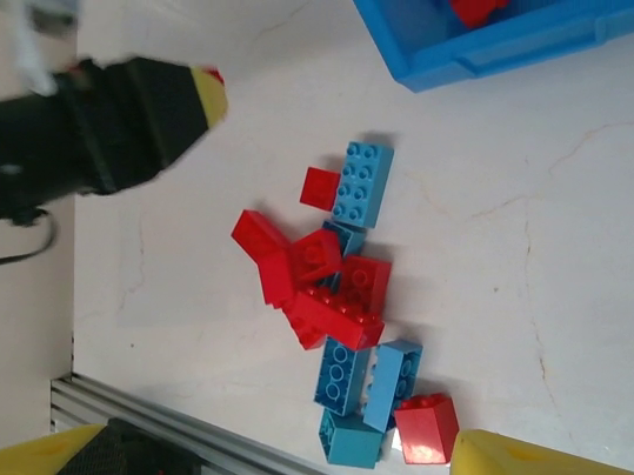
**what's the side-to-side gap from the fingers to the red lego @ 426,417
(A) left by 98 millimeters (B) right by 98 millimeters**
(B) right by 98 millimeters

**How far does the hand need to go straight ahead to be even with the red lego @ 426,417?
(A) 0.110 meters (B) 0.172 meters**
(B) 0.172 meters

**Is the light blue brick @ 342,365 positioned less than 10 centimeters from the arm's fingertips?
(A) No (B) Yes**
(A) No

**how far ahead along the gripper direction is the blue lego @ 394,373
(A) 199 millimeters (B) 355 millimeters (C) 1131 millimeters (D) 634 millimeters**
(A) 199 millimeters

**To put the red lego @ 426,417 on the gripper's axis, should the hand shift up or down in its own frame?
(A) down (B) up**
(A) down

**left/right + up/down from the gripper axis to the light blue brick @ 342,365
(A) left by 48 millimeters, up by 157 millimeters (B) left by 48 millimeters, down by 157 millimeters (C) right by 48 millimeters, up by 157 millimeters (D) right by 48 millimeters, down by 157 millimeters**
(D) right by 48 millimeters, down by 157 millimeters

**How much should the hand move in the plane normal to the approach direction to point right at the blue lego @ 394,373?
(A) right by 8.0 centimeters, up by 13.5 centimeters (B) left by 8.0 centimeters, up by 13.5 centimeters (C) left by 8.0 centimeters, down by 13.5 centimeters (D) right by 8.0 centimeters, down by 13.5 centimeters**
(D) right by 8.0 centimeters, down by 13.5 centimeters

